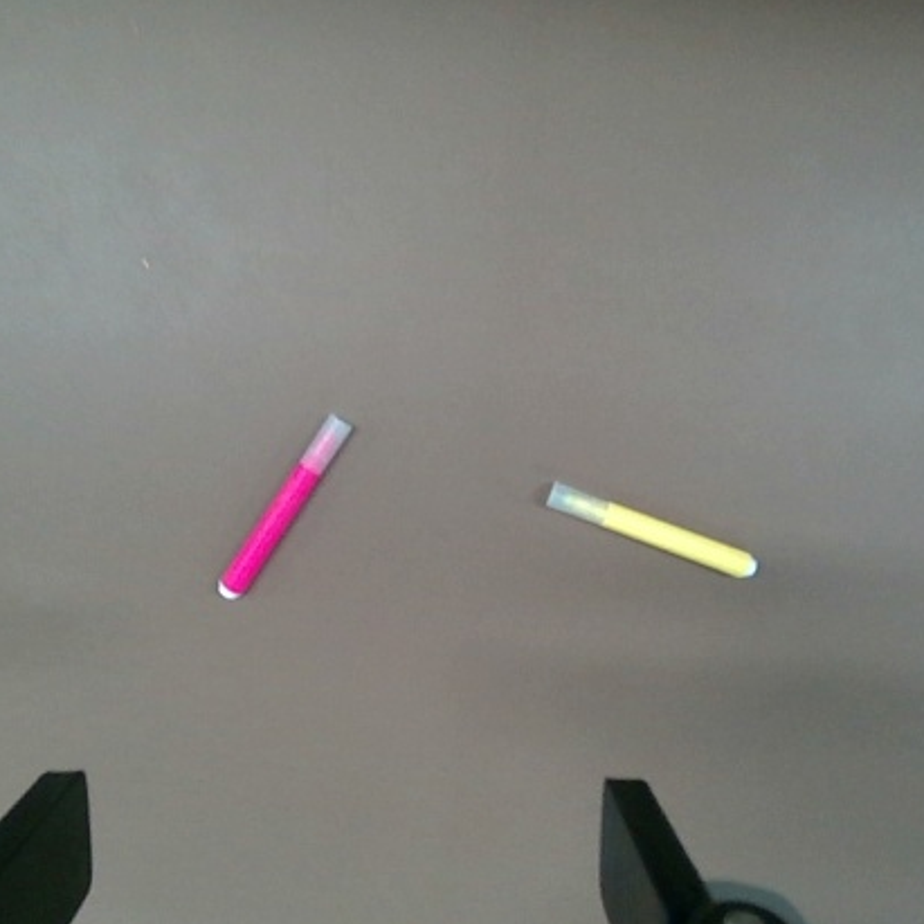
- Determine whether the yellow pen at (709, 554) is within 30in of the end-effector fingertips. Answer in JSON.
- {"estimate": true}
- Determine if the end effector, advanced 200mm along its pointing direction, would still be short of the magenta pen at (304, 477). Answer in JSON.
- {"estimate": true}
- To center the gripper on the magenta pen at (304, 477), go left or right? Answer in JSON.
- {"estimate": "left"}
